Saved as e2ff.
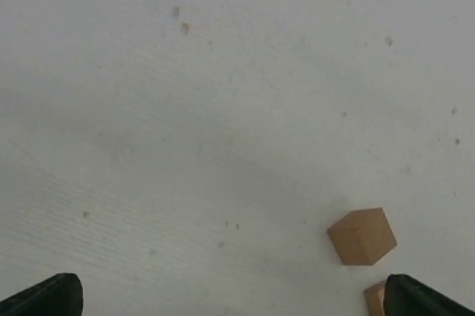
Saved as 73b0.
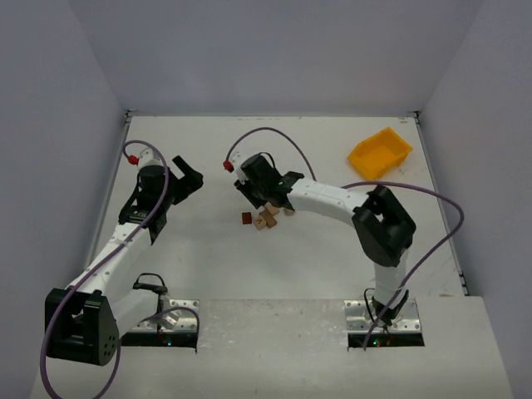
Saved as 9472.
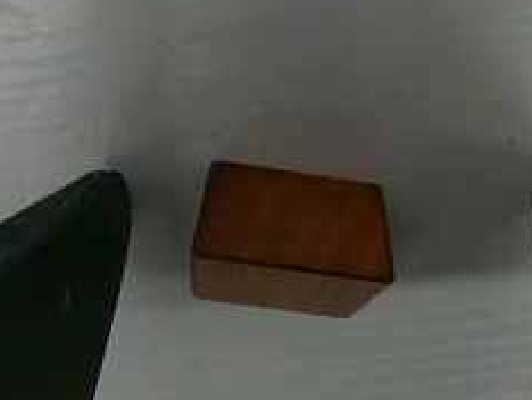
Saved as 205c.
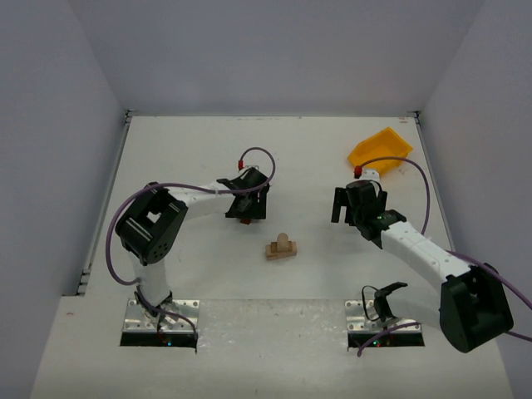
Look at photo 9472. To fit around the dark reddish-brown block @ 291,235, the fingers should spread 3.1 centimetres.
